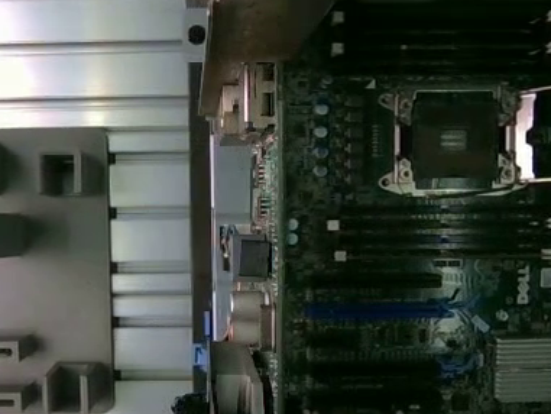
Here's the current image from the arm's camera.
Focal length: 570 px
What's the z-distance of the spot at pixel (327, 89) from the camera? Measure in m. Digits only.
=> 0.400
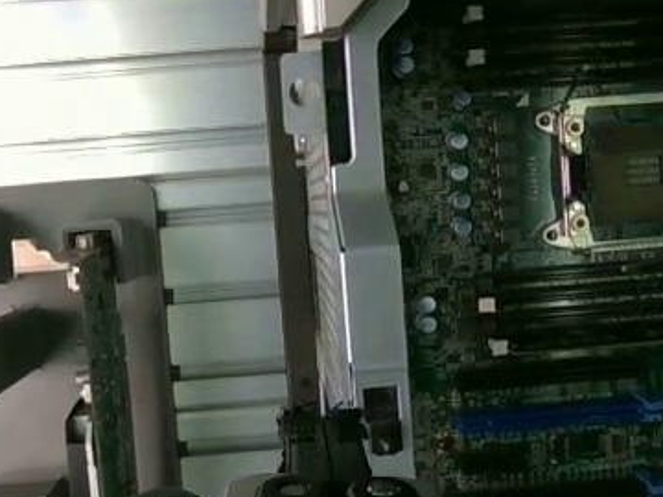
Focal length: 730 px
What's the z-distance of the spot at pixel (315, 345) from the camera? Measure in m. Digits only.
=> 0.358
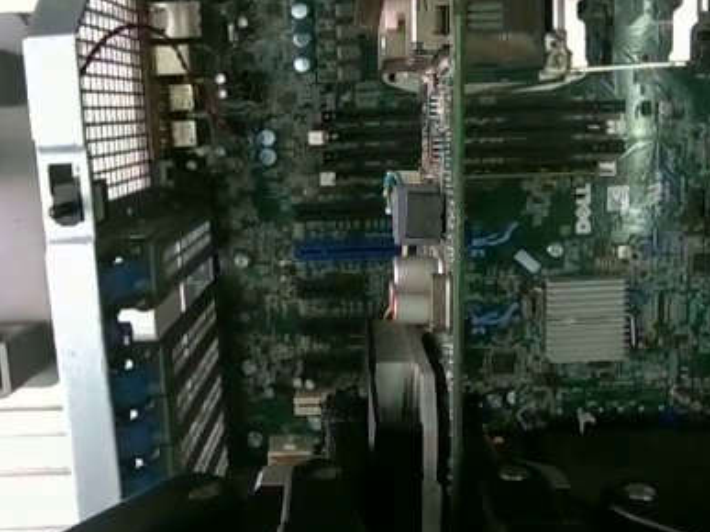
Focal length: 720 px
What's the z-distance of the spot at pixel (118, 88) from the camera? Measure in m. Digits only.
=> 0.297
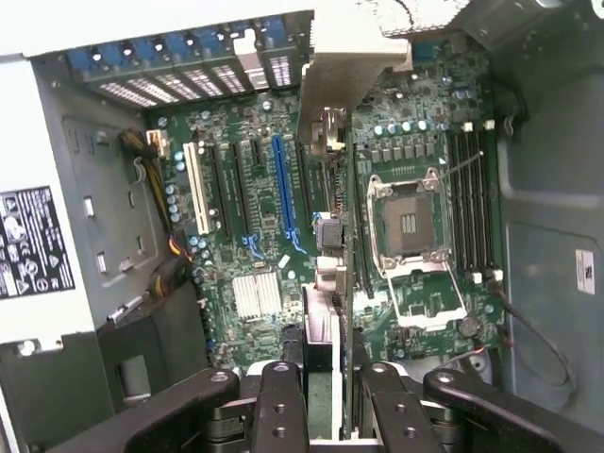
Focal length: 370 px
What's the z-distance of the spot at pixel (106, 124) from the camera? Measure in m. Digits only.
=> 0.280
